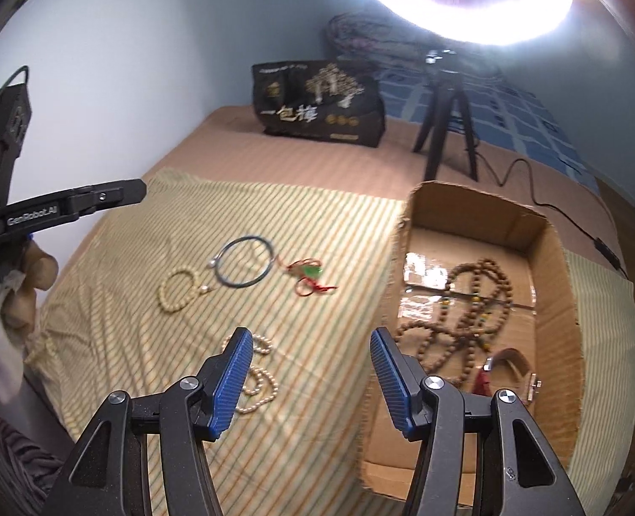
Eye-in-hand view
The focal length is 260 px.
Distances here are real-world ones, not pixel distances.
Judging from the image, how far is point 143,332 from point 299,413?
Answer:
around 19.5 centimetres
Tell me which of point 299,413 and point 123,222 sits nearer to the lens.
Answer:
point 299,413
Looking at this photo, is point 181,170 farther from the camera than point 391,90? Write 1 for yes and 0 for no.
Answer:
0
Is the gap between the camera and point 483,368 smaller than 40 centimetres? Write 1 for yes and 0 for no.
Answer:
1
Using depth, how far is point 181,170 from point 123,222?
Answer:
around 14.6 centimetres
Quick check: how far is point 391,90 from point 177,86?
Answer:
around 57.0 centimetres
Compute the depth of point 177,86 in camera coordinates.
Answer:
around 44.2 centimetres
